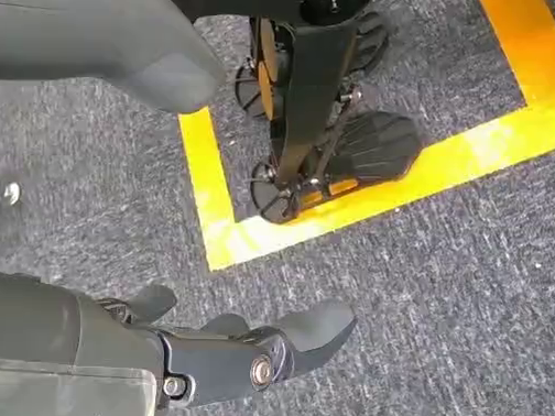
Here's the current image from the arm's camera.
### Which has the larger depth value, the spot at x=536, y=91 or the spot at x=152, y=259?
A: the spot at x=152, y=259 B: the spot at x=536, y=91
A: the spot at x=152, y=259

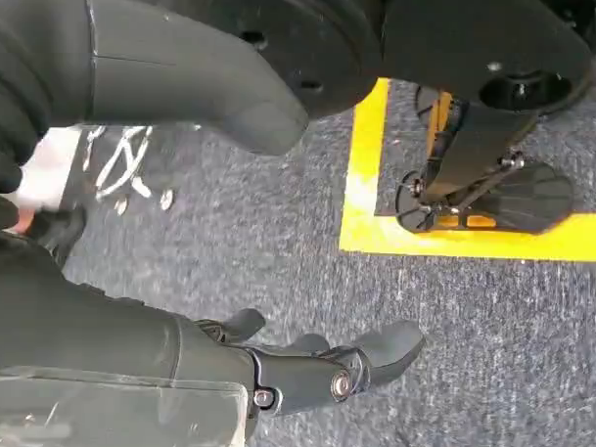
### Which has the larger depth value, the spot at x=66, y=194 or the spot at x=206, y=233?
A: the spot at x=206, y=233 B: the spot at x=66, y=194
B: the spot at x=66, y=194

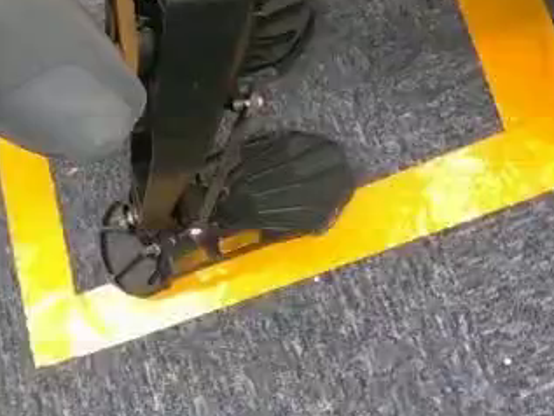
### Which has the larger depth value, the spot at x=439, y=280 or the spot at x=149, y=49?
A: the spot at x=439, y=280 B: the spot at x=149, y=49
A: the spot at x=439, y=280

